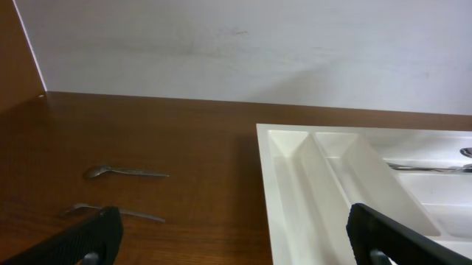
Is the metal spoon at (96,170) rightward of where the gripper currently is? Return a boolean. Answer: False
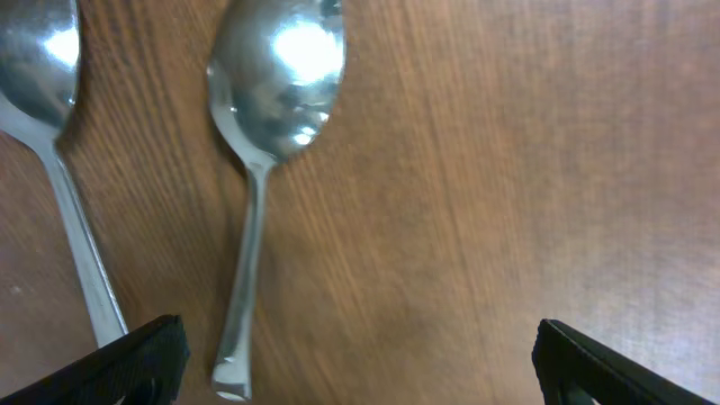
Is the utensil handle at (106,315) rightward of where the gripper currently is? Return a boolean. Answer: False
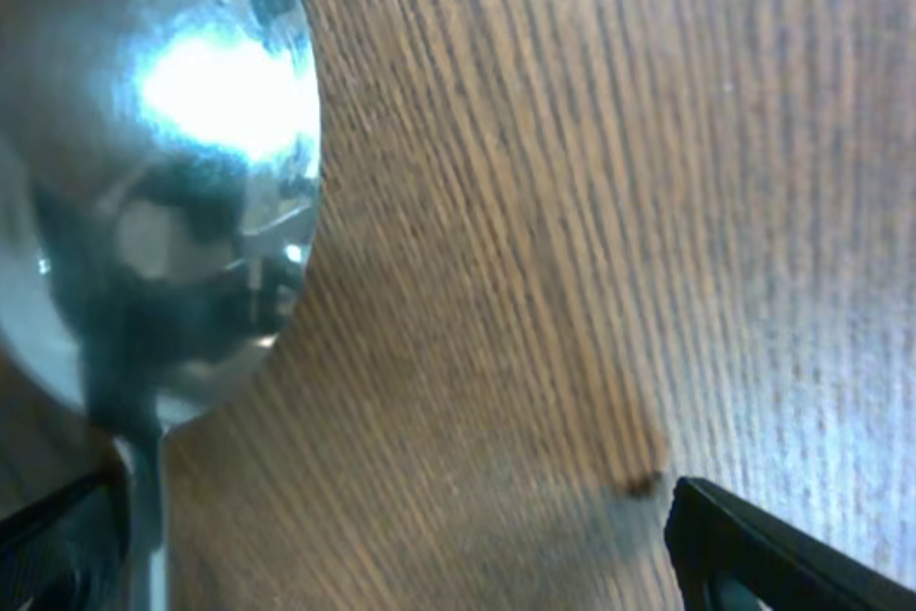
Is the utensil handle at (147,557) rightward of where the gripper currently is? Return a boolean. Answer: False
